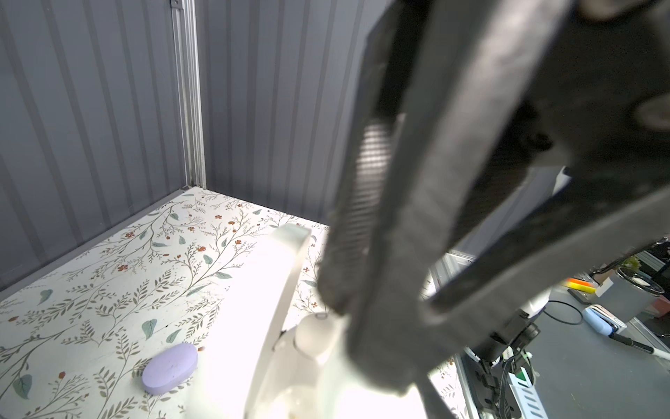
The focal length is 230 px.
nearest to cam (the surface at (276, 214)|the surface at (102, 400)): The surface at (102, 400).
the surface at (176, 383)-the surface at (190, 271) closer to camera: The surface at (176, 383).
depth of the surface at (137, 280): 41.2 cm.
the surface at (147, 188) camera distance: 58.8 cm.
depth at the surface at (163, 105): 56.9 cm.
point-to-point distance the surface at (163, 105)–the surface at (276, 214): 36.8 cm.
